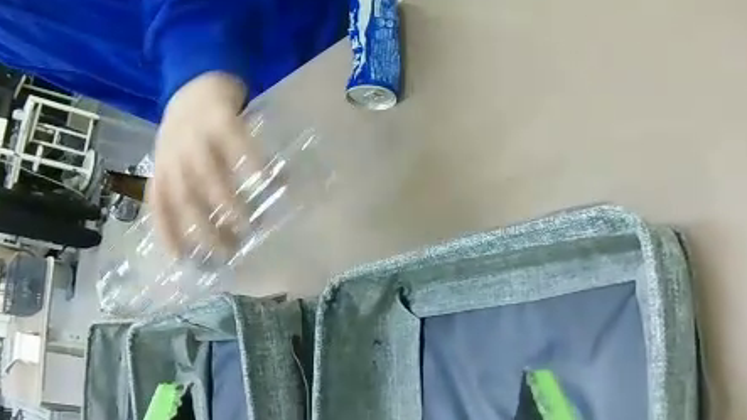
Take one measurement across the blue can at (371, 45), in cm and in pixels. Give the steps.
Real size: about 4.9 cm
Endpoints: (351, 45), (400, 47)
Size in the image = sqrt((400 - 351)^2 + (47 - 45)^2) = 49 px
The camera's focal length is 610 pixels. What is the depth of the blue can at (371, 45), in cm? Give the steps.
Distance from the camera = focal length * real size / size in the image = 610 * 4.9 / 49 = 61.0 cm
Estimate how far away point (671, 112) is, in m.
0.369
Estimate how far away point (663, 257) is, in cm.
29.4
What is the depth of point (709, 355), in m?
0.319
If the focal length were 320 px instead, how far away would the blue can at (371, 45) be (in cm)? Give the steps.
Distance from the camera = focal length * real size / size in the image = 320 * 4.9 / 49 = 32.0 cm
